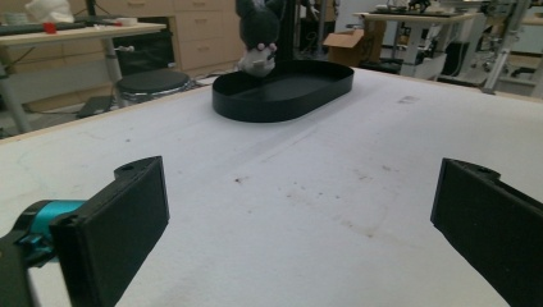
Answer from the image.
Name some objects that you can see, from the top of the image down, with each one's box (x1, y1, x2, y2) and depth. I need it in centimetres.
1. dark plush toy: [236, 0, 286, 77]; 40.6 cm
2. wooden drawer cabinet: [177, 12, 223, 42]; 271.2 cm
3. cardboard box: [323, 20, 385, 67]; 211.2 cm
4. red cup: [42, 22, 56, 35]; 115.0 cm
5. wooden drawer cabinet: [181, 38, 224, 70]; 286.9 cm
6. black oval tray: [213, 60, 353, 123]; 50.3 cm
7. black round stool: [117, 69, 191, 107]; 115.2 cm

